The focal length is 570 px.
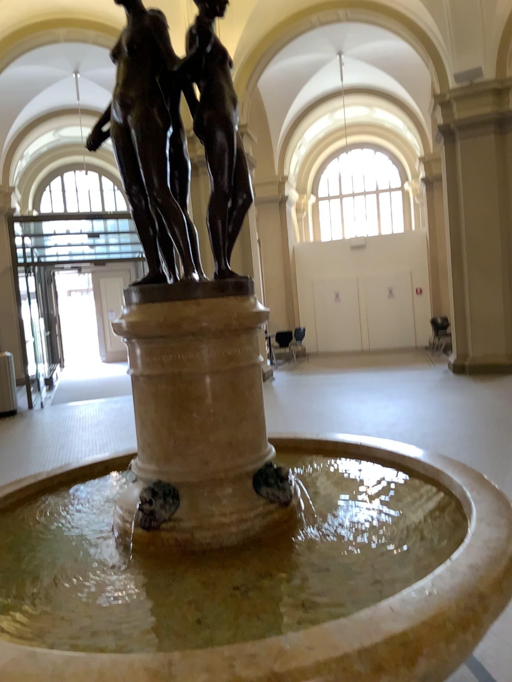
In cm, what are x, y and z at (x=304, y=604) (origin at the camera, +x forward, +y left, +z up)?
(154, -13, -72)

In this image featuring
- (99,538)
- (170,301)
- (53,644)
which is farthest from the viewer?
(99,538)

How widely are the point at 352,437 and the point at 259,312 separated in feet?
3.43

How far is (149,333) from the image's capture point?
1.72 metres

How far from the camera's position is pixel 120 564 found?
1.69m

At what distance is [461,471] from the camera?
2002mm

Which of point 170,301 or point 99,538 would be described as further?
point 99,538

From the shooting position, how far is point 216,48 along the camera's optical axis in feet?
5.89

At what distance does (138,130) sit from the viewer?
1726 millimetres

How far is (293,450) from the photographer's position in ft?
8.62

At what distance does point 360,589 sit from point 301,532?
363mm

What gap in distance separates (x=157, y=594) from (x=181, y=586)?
9cm

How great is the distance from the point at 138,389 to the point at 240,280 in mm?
478

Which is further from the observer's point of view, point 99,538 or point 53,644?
point 99,538

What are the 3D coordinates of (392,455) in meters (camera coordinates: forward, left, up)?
(2.41, -0.57, -0.50)

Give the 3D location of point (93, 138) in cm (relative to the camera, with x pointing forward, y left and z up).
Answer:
(198, 57, 70)

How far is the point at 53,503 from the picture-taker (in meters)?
2.27

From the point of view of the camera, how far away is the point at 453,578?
1297mm

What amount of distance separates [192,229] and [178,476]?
30.9 inches

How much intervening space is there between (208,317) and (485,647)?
1703 millimetres

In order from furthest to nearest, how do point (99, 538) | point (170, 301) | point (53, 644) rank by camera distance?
point (99, 538), point (170, 301), point (53, 644)

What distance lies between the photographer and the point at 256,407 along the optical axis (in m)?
1.88

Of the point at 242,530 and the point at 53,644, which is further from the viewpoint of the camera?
the point at 242,530
